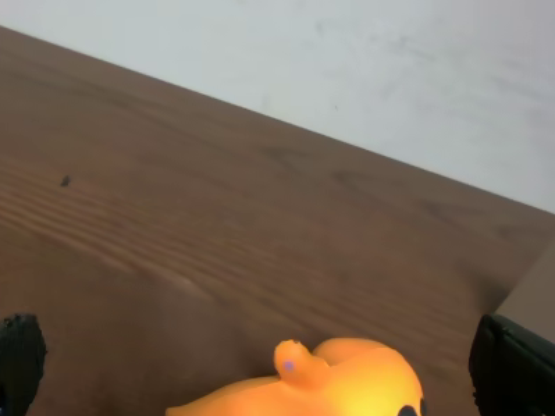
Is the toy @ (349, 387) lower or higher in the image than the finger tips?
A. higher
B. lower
B.
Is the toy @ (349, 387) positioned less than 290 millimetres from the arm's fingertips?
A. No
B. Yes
B.
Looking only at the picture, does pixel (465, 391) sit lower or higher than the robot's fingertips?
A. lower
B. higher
A.
